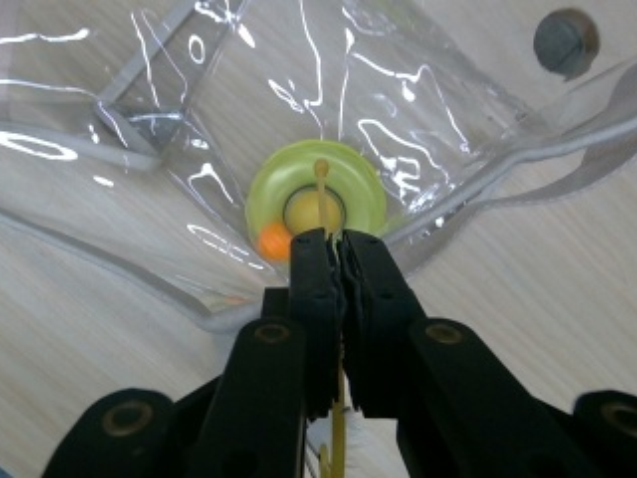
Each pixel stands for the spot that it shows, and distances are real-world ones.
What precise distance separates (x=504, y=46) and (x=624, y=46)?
91 millimetres

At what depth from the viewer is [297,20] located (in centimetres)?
30.0

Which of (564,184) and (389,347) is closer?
(389,347)

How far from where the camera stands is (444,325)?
0.075 meters

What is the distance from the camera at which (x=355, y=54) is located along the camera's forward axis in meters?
0.307

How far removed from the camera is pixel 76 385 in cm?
31.2

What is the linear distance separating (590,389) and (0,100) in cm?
45.4

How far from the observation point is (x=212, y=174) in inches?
12.02

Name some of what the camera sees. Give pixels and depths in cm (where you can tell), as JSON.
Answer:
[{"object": "dark round snap", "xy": [566, 38], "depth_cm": 32.3}, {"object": "pouch film", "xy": [74, 150]}, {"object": "thin yellow cord", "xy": [323, 184]}]

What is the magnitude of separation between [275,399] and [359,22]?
0.304m

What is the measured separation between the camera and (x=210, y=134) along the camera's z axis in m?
0.302

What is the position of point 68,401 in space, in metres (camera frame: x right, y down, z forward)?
(-0.187, 0.122, 0.313)

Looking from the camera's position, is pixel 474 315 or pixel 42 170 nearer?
pixel 42 170

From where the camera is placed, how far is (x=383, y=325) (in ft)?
0.260

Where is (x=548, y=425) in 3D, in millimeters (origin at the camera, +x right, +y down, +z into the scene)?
(27, 22, 52)

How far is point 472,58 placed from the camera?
31.7 cm

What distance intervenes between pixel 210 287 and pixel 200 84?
14.4 centimetres

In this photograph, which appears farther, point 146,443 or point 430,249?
point 430,249
